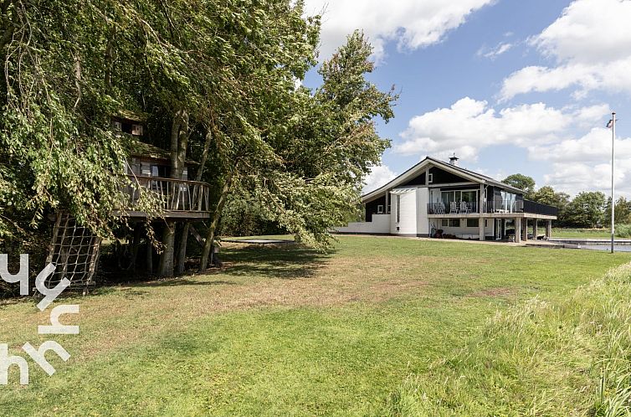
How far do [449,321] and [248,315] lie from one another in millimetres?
3633

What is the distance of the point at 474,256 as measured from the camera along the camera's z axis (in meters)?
17.2

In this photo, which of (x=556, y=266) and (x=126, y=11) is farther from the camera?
(x=556, y=266)

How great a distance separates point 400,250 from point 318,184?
9.53 m

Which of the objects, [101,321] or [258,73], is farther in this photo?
[258,73]

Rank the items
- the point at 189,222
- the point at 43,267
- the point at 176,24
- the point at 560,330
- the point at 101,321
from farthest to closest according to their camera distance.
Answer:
1. the point at 189,222
2. the point at 43,267
3. the point at 176,24
4. the point at 101,321
5. the point at 560,330

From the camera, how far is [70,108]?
755cm

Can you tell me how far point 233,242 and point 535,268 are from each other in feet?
63.3

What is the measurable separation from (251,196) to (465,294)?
7580 millimetres

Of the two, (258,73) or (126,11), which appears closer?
(126,11)

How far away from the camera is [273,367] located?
175 inches

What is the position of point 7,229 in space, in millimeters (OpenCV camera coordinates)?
(-6348, 439, 7363)

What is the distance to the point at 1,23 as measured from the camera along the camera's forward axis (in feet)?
24.1

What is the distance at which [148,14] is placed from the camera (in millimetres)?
7562

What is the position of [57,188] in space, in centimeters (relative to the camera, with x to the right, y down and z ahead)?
(-515, -39, 713)

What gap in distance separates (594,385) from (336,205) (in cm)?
877

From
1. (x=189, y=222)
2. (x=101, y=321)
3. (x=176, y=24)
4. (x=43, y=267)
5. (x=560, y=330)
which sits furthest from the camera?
(x=189, y=222)

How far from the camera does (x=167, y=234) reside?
11625mm

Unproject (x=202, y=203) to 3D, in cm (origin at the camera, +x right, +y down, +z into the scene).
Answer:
(-380, -18, 1199)

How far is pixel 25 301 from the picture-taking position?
26.2 feet

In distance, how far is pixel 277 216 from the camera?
11.1 m

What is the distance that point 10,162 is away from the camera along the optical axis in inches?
293

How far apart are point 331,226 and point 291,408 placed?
9579 millimetres
